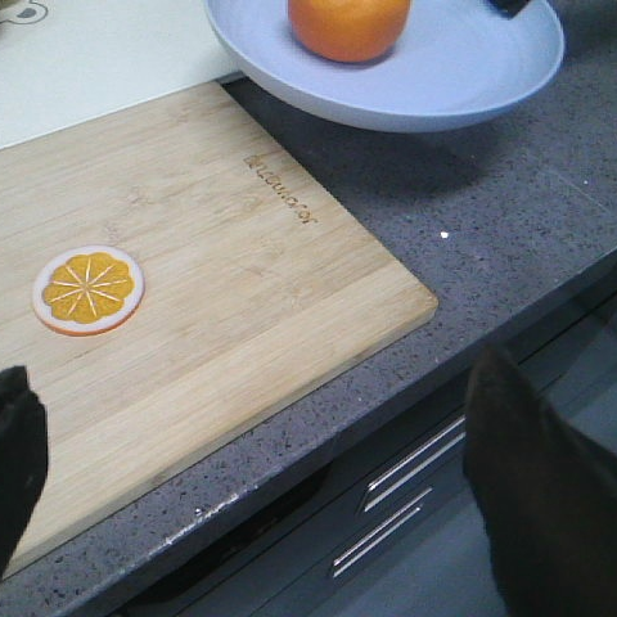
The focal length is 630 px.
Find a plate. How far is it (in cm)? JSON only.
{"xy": [464, 63], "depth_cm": 41.1}
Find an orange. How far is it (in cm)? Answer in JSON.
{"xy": [346, 31], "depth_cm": 38.8}
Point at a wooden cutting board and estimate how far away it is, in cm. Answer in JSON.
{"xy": [273, 292], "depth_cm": 34.4}
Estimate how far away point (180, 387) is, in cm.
30.6
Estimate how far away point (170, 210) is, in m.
0.38
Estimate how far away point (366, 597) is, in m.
1.08
